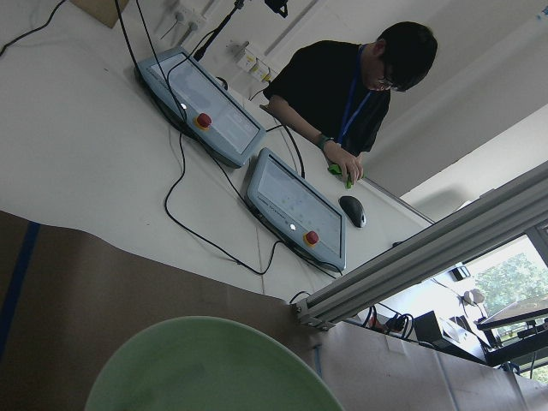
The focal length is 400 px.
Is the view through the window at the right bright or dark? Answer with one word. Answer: Bright
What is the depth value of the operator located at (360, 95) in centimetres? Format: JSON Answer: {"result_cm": 147.5}
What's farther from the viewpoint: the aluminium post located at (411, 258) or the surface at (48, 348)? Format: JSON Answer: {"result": "aluminium post located at (411, 258)"}
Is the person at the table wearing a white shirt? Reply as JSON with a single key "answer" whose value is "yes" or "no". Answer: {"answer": "no"}
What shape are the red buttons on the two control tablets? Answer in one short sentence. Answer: The red buttons are round.
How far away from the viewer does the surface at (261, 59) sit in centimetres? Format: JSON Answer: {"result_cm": 238.3}
